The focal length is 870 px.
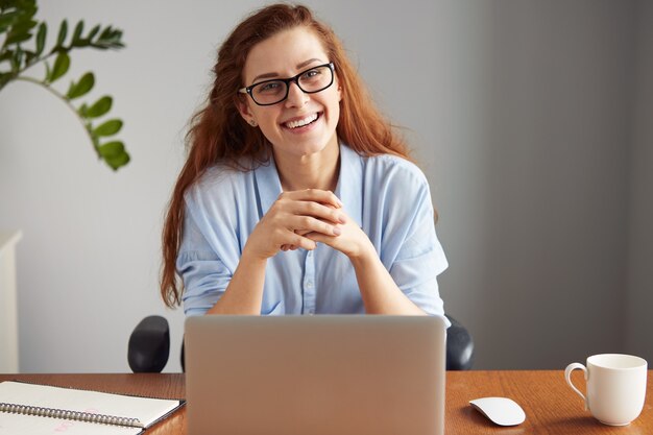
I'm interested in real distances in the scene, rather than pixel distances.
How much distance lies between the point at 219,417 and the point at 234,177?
982mm

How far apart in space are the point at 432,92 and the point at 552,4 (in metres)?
0.48

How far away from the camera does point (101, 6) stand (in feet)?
9.55

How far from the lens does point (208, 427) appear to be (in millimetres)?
1101

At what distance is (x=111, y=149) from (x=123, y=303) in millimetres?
2475

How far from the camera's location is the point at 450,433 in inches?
50.5

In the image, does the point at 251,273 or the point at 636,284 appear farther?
the point at 636,284

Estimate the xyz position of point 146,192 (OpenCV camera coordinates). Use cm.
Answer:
(-63, -9, 301)

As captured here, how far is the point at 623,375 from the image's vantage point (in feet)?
4.25

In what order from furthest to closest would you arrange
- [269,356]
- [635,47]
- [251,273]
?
1. [635,47]
2. [251,273]
3. [269,356]

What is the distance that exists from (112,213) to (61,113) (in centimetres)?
38

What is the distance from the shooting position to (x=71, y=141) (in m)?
2.98

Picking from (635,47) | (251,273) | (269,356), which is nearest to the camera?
(269,356)

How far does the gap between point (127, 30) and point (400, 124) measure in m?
0.97

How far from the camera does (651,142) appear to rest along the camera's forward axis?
267 centimetres

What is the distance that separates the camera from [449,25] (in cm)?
288

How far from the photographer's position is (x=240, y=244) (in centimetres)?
199

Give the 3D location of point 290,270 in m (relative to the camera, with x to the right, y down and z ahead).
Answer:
(-0.08, 0.12, 1.97)

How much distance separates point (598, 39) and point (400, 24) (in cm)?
65

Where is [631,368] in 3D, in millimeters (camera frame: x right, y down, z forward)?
(455, 226, 1293)

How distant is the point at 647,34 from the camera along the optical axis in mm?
2697

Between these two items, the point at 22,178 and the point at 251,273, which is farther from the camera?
the point at 22,178

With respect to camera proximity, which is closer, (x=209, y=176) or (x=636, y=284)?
(x=209, y=176)
